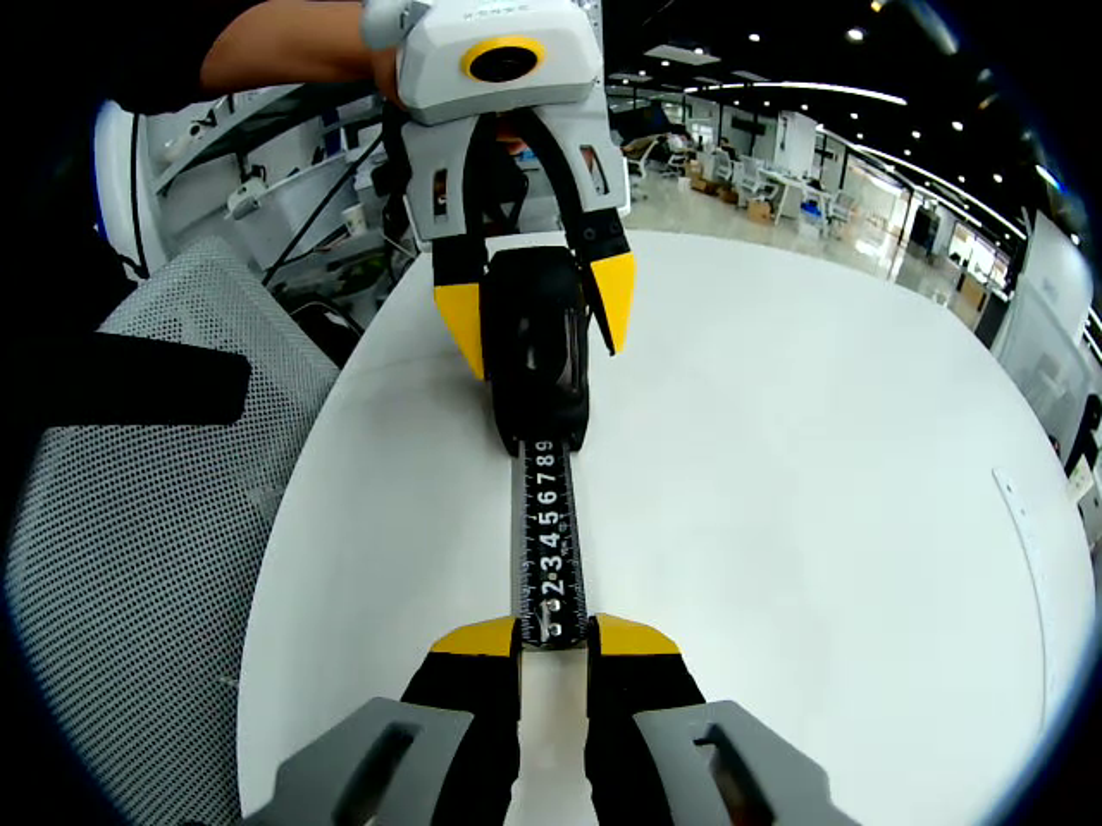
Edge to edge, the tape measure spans 0.02 meters.
